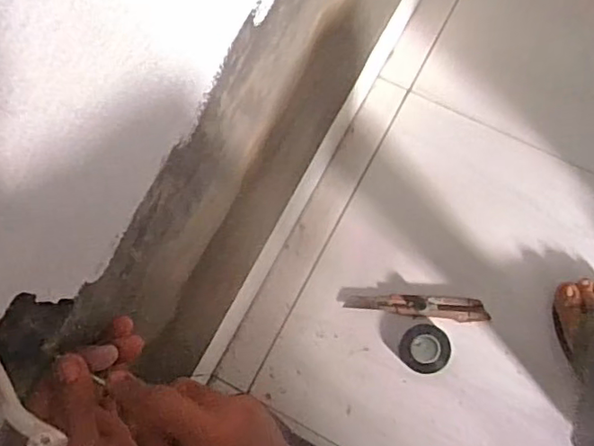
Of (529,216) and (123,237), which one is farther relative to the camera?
(529,216)

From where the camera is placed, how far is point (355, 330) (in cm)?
80.9

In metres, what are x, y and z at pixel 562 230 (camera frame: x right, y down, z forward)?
(0.368, 0.012, 0.802)

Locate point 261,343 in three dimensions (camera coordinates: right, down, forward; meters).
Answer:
(-0.050, 0.173, 0.818)

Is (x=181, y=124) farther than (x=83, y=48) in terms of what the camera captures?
Yes

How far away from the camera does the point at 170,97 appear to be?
35.4 centimetres

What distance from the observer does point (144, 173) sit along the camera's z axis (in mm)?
373

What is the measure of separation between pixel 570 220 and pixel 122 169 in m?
0.665

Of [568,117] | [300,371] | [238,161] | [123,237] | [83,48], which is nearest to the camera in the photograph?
[83,48]

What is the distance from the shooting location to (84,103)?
28.3 centimetres

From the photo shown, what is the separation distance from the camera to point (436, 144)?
0.854 m

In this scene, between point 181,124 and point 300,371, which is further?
point 300,371

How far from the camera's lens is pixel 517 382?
759 millimetres

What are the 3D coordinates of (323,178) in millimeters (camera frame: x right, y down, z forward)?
(38, -63, 856)

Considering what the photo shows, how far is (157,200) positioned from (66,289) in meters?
0.090

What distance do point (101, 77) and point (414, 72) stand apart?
2.211ft

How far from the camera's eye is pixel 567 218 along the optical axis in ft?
2.646

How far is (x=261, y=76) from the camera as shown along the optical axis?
18.68 inches

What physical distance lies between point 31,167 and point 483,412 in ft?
2.210

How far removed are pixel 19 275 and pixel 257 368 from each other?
1.810 feet

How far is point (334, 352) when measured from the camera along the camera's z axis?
2.651 ft

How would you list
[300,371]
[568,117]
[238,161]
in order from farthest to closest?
[568,117] > [300,371] > [238,161]

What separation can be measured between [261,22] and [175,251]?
0.189 meters
